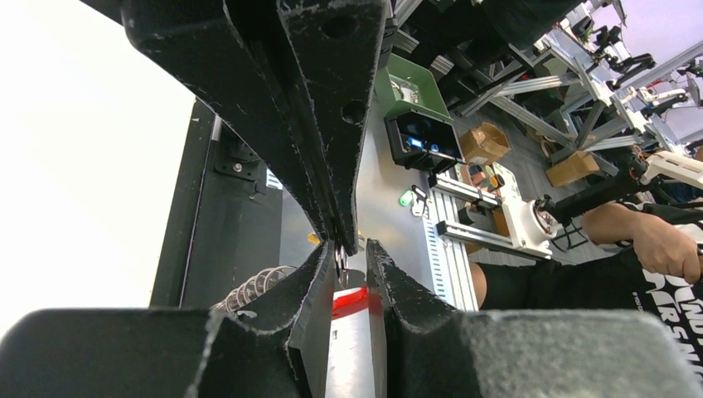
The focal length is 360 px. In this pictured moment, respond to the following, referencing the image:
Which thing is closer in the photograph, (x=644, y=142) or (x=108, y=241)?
(x=108, y=241)

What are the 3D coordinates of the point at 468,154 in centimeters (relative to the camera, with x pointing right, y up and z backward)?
(80.5, 34.3, -257.2)

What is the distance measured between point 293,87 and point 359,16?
0.096 feet

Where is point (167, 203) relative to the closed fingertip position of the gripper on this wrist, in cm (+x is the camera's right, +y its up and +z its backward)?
(-26.1, 1.7, -34.9)

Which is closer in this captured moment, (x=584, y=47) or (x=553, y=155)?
(x=584, y=47)

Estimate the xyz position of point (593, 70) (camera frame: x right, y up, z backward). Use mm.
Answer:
(1781, 986, -2660)

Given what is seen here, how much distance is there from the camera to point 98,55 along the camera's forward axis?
53.3cm

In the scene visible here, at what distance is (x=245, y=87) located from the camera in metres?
0.091

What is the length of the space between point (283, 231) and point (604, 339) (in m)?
0.572

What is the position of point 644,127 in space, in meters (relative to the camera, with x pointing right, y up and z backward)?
(2.438, 0.636, -3.000)

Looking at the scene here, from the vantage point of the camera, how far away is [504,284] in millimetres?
929

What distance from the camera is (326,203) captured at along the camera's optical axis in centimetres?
14.0

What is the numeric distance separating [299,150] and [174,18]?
5.3 cm

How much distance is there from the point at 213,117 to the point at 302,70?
0.573m

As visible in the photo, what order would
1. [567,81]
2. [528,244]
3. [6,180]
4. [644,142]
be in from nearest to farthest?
[6,180] < [528,244] < [567,81] < [644,142]

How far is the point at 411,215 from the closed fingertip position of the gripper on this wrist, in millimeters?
644

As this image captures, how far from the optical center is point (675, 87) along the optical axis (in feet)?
9.955

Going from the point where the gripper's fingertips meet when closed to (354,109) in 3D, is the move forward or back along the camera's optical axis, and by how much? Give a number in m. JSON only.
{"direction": "back", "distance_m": 0.042}

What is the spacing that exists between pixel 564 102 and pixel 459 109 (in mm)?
1443

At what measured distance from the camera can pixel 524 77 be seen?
2.865 m

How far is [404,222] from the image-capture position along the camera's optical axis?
76.1 cm

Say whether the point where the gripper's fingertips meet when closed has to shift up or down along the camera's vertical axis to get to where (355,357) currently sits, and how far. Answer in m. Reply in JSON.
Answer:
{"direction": "down", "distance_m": 0.223}

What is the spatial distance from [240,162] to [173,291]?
0.228 m

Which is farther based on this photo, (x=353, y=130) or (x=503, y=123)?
(x=503, y=123)

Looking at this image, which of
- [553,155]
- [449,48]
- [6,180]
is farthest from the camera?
[553,155]

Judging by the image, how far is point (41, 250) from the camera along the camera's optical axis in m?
0.396

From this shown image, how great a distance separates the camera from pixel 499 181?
2.696 m
